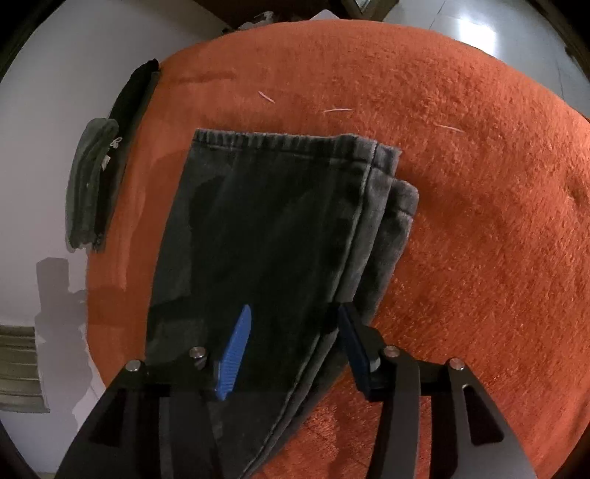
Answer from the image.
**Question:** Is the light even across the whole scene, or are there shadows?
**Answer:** Uneven, with visible shadows

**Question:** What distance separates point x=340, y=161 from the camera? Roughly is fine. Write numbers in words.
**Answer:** One hundred thirty-four millimetres

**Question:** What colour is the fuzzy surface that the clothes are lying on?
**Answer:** The fuzzy surface is orange.

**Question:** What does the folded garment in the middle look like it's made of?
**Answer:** It looks like it's made of a denim-like fabric.

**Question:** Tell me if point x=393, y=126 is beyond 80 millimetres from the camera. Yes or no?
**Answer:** Yes

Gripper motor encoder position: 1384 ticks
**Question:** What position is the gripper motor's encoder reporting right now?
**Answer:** The gripper motor's encoder is reporting 1384 ticks.

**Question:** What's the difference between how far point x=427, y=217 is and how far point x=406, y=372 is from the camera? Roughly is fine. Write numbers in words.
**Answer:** Fifty-six millimetres

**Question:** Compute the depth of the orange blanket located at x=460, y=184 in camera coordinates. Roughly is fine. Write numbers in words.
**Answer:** One hundred five millimetres

